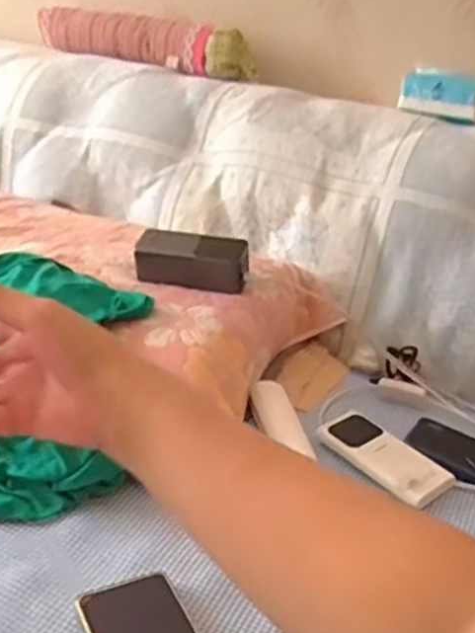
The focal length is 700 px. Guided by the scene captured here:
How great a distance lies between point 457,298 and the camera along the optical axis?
0.89 meters

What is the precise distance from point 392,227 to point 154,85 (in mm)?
452

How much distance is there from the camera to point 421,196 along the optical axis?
91.4 centimetres

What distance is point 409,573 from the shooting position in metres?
0.29

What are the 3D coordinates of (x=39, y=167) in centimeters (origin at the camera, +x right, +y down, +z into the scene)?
(-31.0, -23.2, 114.5)

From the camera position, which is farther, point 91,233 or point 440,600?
point 91,233

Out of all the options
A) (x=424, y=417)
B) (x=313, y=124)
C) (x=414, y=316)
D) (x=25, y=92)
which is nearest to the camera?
(x=424, y=417)

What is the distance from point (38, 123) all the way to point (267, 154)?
38.9 cm

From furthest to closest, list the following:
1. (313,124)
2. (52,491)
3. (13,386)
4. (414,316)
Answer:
(313,124)
(414,316)
(52,491)
(13,386)

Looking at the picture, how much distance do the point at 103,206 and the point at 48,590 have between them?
66.6cm

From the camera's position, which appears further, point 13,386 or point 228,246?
point 228,246

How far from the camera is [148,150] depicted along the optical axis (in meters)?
1.08

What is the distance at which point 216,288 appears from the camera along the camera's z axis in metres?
0.83

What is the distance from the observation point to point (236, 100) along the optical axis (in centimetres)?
106.5

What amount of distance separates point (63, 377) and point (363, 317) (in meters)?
0.60

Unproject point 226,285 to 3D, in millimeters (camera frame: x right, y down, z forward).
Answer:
(-12, -35, 831)

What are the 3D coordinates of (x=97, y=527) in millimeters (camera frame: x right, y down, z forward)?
(-127, 192, 633)

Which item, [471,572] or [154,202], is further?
[154,202]

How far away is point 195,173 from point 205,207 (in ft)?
0.18

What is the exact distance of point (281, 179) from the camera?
1.00 meters

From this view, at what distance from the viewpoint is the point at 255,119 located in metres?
1.04

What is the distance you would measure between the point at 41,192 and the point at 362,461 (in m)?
0.70

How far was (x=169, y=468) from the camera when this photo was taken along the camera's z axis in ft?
1.21
